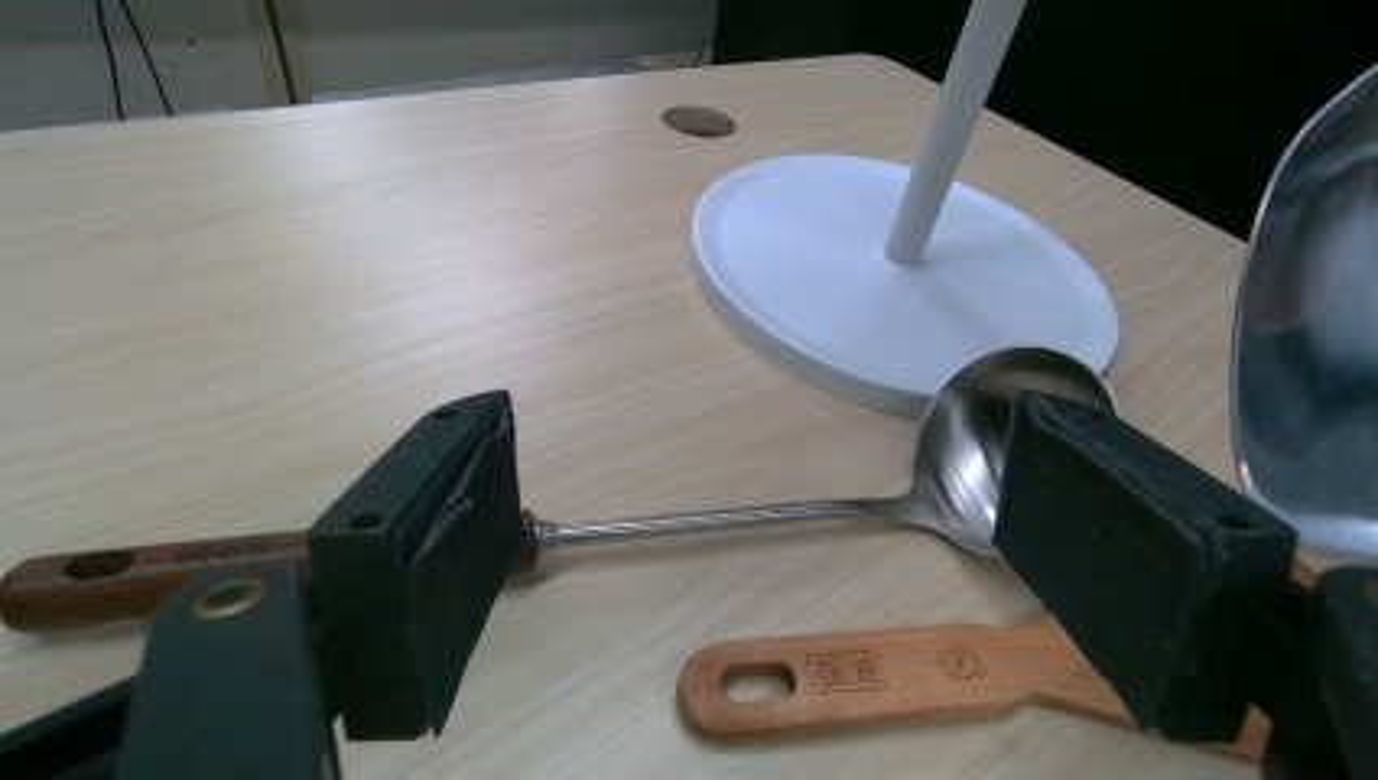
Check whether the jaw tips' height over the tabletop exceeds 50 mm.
yes
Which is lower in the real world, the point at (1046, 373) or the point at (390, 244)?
the point at (390, 244)
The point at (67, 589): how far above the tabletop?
approx. 15 mm
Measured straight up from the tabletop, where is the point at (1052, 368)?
approx. 52 mm
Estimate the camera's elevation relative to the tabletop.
approx. 184 mm
